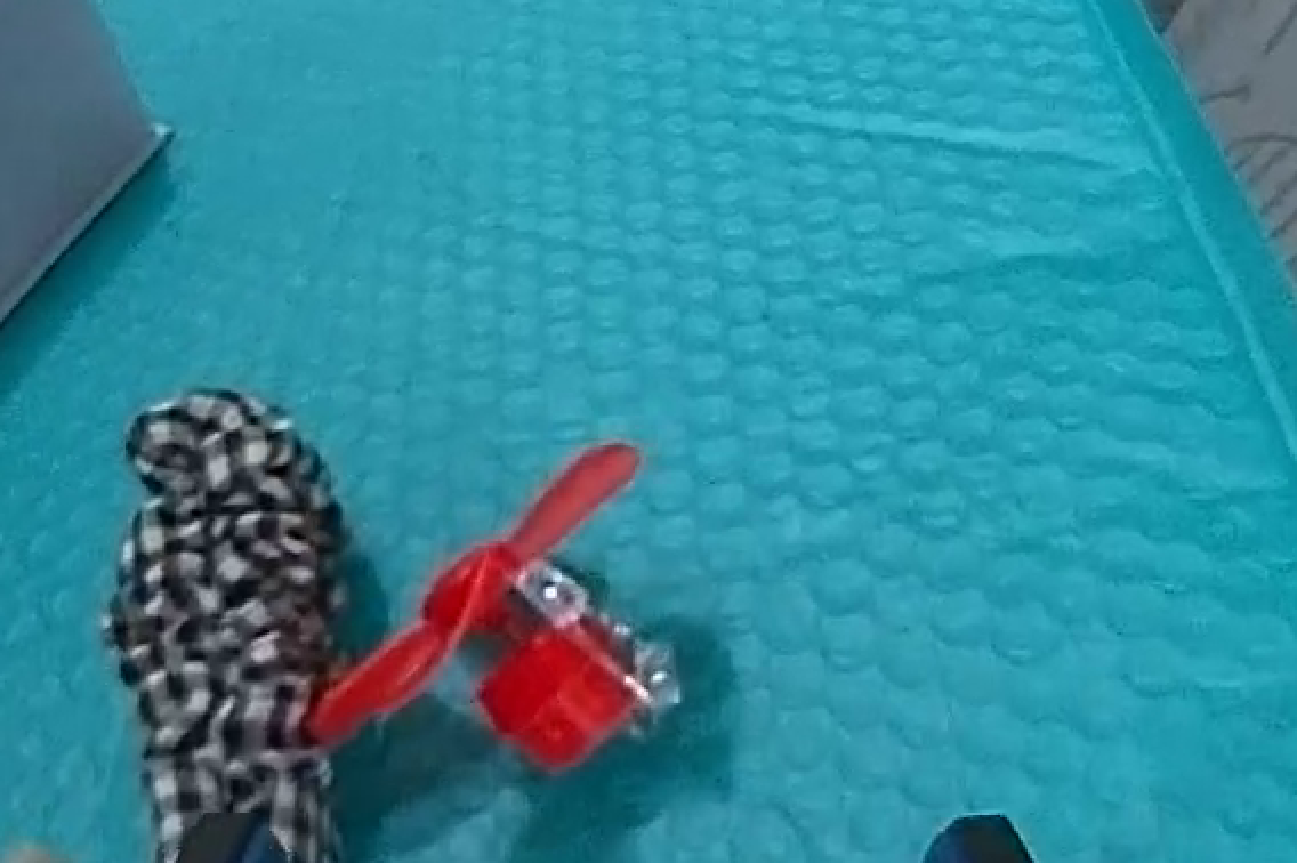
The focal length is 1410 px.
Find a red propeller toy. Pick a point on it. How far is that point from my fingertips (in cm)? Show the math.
Where the fingertips would meet: pixel (616, 857), depth ≈ 12.9 cm
Red propeller toy: pixel (565, 681), depth ≈ 17.1 cm
Forward = object depth − fingertip depth = 17.1 − 12.9 = 4.2 cm
Right of the fingertips ≈ -0.6 cm
Down from the fingertips ≈ -1.1 cm
Straight-line distance = √(forward² + right² + down²) = √(4.2² + (-0.6)² + (-1.1)²) = 4.4 cm
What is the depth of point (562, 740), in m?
0.17
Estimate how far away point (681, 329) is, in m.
0.22
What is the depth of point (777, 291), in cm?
22.4
